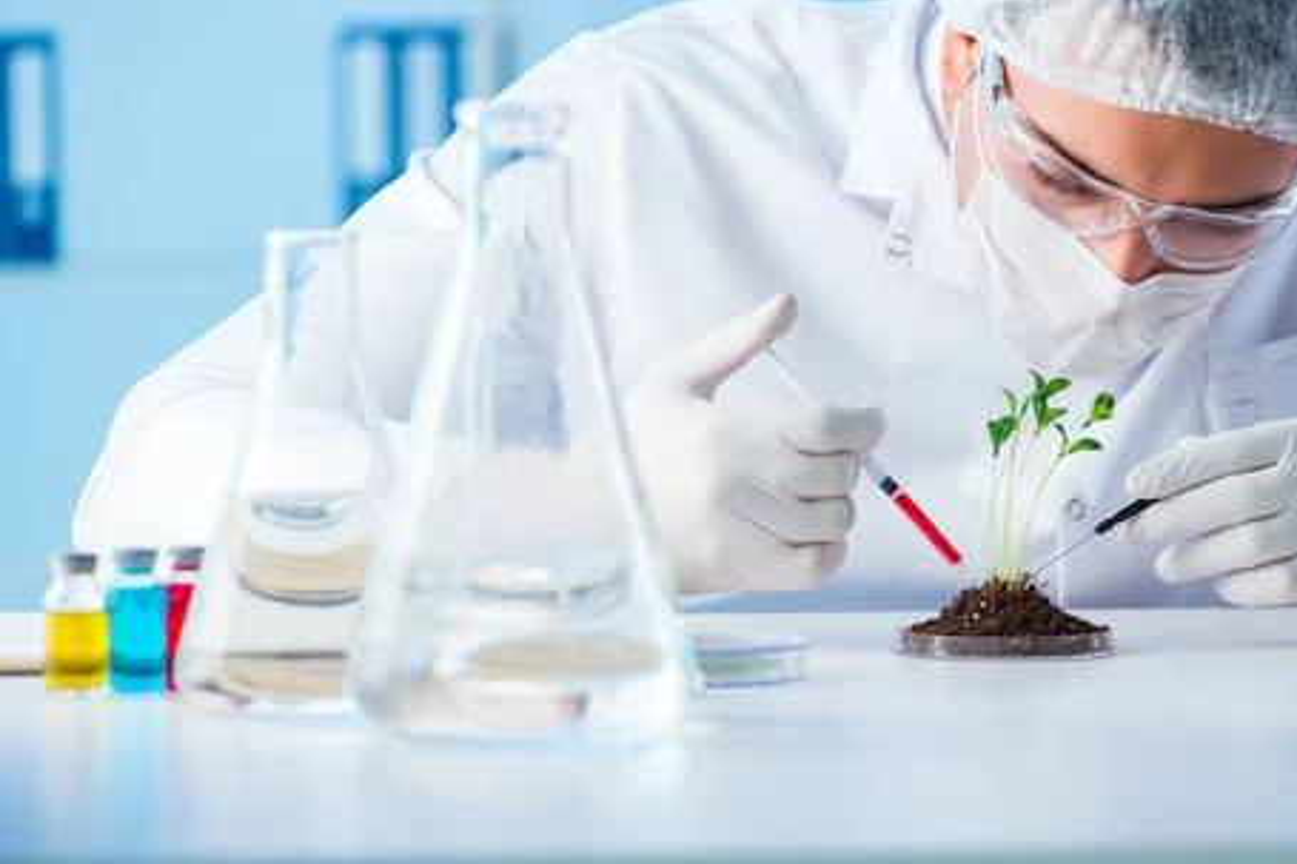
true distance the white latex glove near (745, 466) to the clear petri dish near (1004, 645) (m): 0.18
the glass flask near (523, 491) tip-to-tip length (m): 0.20
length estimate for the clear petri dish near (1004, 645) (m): 0.08
